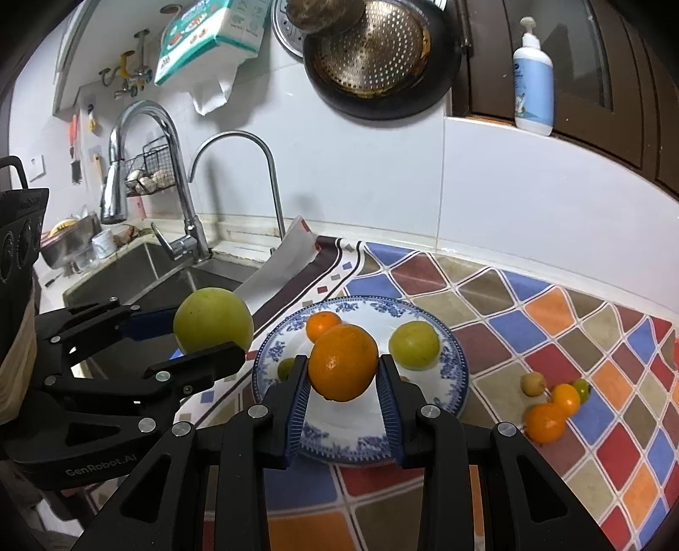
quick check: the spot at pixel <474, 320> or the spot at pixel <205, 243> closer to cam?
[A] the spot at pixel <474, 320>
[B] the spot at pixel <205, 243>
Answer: A
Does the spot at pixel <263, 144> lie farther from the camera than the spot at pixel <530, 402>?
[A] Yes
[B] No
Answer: A
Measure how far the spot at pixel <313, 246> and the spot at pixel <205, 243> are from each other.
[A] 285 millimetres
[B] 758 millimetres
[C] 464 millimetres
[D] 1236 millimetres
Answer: A
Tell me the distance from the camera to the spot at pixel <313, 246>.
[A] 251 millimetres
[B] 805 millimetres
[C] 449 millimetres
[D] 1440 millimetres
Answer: C
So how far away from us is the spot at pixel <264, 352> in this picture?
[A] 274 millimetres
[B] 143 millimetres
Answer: A
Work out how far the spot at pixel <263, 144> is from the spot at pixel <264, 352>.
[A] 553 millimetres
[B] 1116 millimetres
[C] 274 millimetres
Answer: C
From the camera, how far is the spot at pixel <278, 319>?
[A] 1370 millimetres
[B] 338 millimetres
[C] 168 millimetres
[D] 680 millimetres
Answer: B
